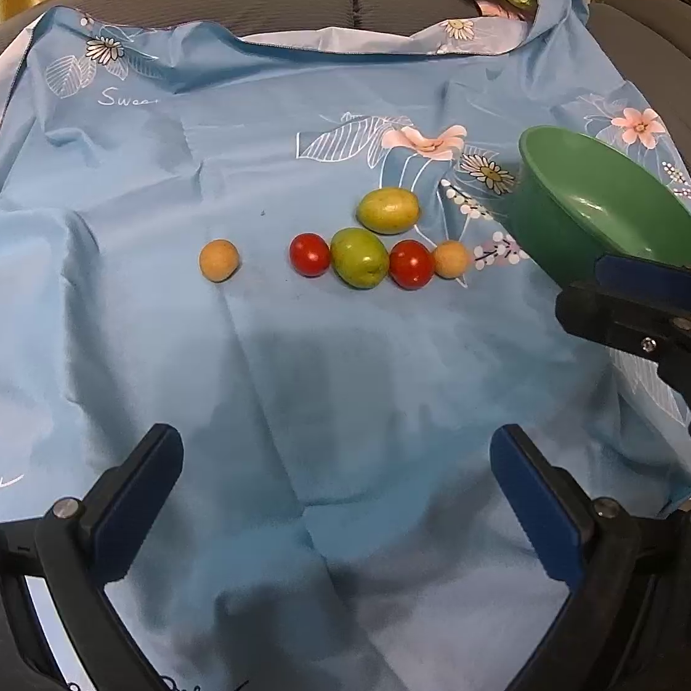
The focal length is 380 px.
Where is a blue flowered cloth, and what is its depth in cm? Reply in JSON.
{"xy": [338, 559], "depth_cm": 12.3}
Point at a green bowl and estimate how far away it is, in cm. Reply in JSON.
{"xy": [605, 206], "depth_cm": 31.4}
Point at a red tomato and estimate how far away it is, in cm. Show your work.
Location: (409, 262)
Endpoints: (411, 239), (411, 289)
Size in the image = 289 - 239 = 50 px
Real size ≈ 3.2 cm
Distance = focal length * real size / size in the image = 380 * 3.2 / 50 = 24.3 cm
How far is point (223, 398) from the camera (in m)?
0.190
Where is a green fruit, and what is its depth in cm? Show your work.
Location: (358, 256)
Endpoints: (359, 228), (359, 288)
Size in the image = 288 - 228 = 60 px
Real size ≈ 3.8 cm
Distance = focal length * real size / size in the image = 380 * 3.8 / 60 = 24.1 cm
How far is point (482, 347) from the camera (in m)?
0.222
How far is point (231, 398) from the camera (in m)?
0.191
